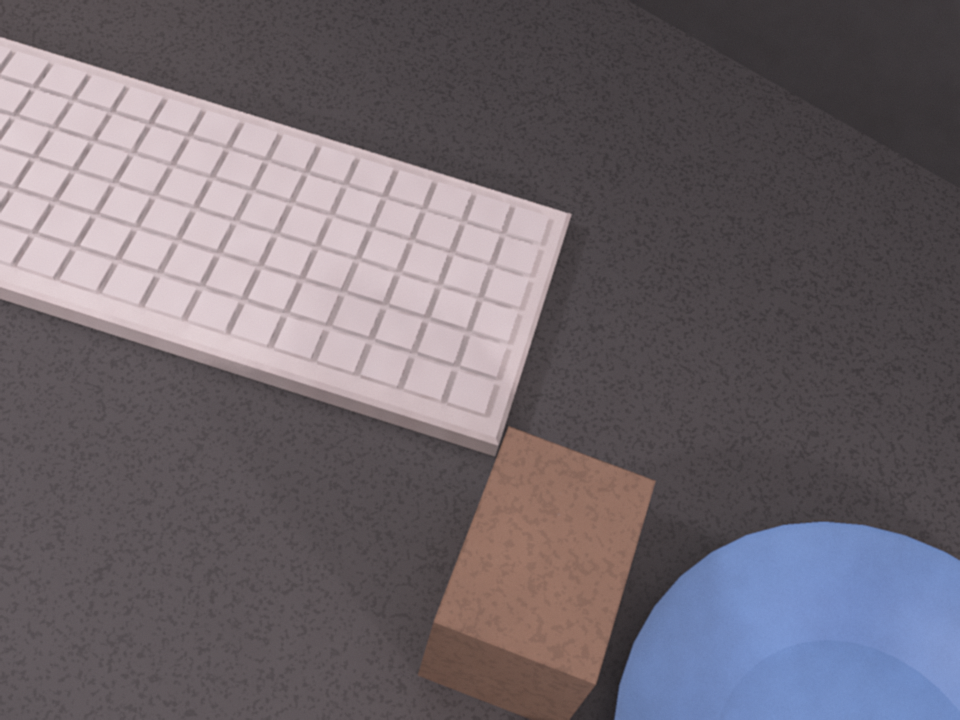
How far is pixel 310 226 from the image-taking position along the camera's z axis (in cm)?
52.4

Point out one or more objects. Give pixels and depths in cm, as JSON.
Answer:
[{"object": "keyboard", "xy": [267, 248], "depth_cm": 51.9}]

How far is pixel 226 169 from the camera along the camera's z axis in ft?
1.75

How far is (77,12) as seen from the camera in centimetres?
59.6

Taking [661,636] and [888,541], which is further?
[888,541]

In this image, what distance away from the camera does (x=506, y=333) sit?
0.51 meters

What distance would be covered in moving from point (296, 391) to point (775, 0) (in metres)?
0.32

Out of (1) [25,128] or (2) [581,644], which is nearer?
(2) [581,644]

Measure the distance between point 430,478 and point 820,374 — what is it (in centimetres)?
19.0

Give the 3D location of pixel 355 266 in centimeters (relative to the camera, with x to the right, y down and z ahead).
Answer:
(-5.5, -4.1, 52.0)

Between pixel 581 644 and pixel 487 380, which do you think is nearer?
pixel 581 644

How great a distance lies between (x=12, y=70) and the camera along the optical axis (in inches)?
21.58

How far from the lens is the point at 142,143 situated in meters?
0.54

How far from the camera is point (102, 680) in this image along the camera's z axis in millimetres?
427

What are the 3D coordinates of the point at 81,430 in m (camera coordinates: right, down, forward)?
(-0.162, 0.029, 0.477)

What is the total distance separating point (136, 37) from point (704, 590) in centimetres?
38.7

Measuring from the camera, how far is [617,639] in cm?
46.1

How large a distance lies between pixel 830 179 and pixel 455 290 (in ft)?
0.72
